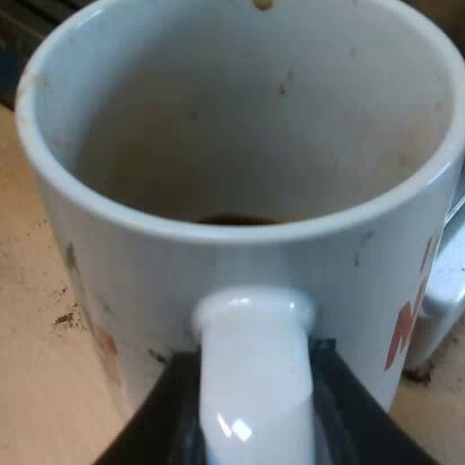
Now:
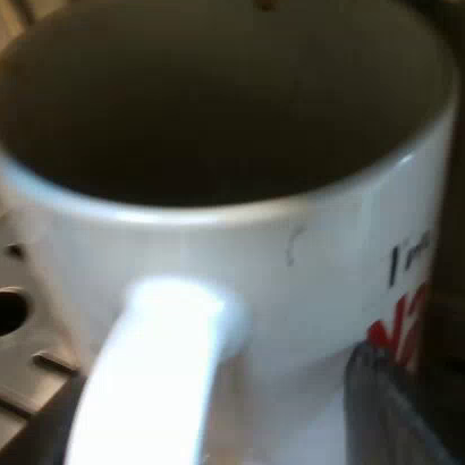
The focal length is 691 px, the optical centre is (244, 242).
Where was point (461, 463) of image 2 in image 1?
on the gripper
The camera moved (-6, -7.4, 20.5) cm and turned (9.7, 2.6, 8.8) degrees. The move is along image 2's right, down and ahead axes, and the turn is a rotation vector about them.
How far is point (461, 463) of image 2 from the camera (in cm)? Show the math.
Match in image 1: it moves with the camera, so can't triangulate
Depth ≈ 8.0 cm
